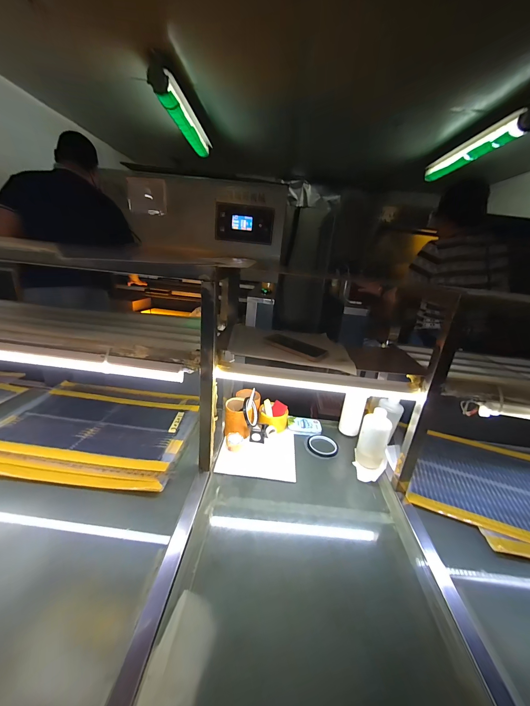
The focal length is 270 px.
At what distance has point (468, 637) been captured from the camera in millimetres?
435

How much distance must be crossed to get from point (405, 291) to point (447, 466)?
983 mm

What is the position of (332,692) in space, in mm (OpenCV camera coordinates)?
(93, 465, 368)

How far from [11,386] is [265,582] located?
42.77 inches

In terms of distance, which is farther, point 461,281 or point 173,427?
point 461,281

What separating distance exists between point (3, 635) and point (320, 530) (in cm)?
78.6

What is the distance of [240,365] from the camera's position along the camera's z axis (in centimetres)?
67.1

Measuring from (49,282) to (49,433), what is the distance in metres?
0.898

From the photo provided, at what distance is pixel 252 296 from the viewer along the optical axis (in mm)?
1835

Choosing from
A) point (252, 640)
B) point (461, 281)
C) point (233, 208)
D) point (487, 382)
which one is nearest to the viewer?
point (252, 640)

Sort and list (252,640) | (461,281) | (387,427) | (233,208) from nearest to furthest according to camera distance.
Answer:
(252,640) → (387,427) → (461,281) → (233,208)

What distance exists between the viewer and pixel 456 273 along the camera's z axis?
1340 mm

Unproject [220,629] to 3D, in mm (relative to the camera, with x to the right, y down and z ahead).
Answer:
(-69, 429, 417)

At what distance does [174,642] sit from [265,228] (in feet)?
8.005

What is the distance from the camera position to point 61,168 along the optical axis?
1405 mm

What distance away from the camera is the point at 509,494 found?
2.488 feet

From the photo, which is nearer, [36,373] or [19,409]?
[19,409]

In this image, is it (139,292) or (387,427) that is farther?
(139,292)

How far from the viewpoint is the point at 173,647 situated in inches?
15.47

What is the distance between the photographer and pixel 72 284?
51.71 inches

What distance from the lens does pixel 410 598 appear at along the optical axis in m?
0.477

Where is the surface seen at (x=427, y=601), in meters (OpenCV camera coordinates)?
(0.287, 0.440, 0.477)

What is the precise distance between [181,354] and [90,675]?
0.519 meters
